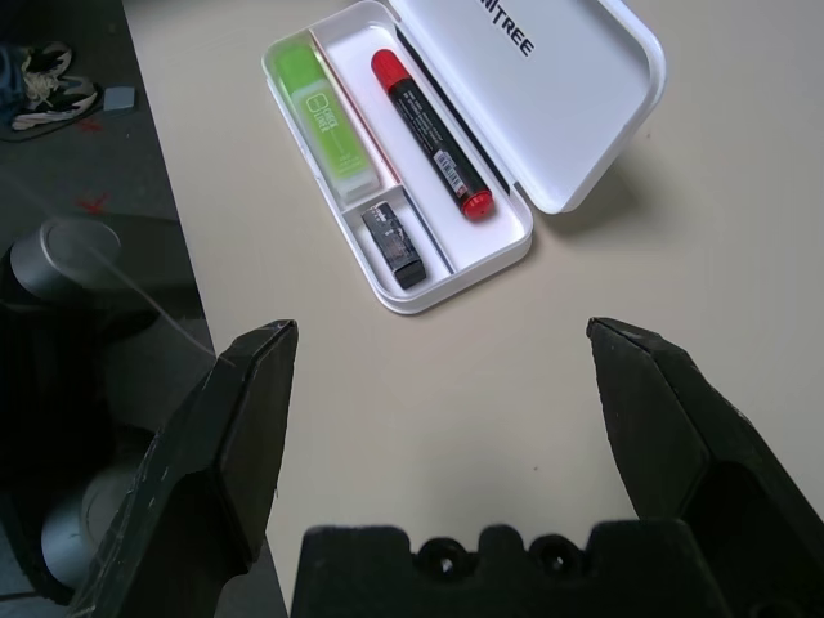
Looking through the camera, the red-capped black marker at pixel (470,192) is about 252 millimeters away.
